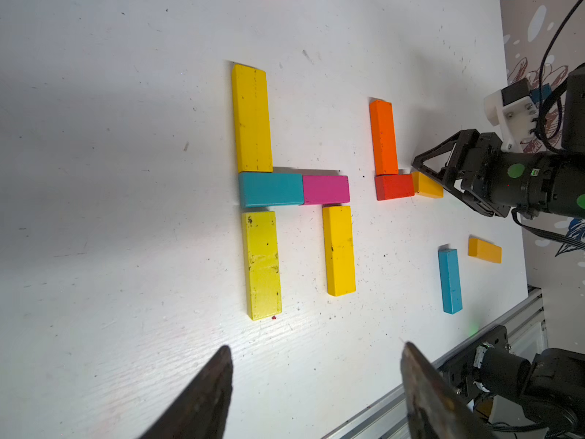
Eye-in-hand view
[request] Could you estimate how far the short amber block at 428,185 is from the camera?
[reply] ~32.9 centimeters
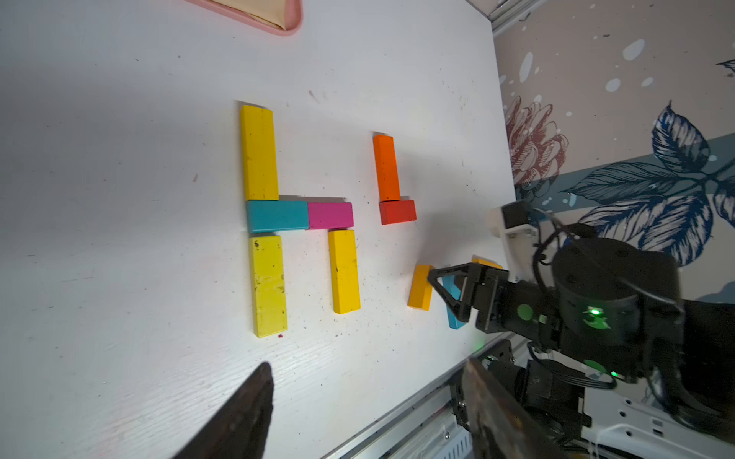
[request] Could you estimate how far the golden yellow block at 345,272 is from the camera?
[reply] ~29.8 centimeters
